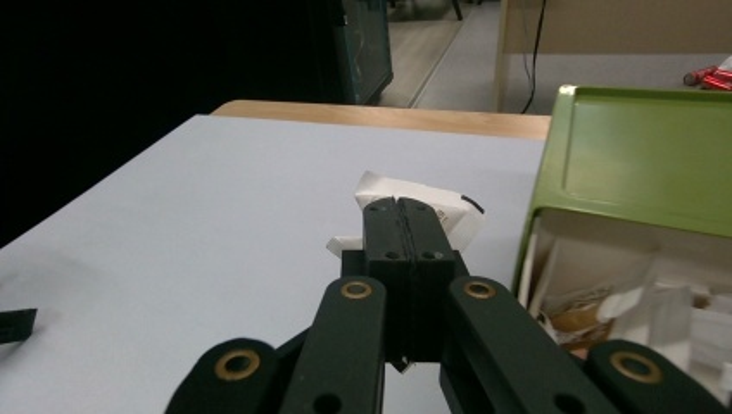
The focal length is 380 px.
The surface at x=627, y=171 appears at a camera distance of 165mm.
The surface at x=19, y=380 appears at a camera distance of 273mm.
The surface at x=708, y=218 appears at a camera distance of 139mm.
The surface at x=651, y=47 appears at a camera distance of 1278mm.
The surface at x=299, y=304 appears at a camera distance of 290mm.
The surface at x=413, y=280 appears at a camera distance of 81mm.
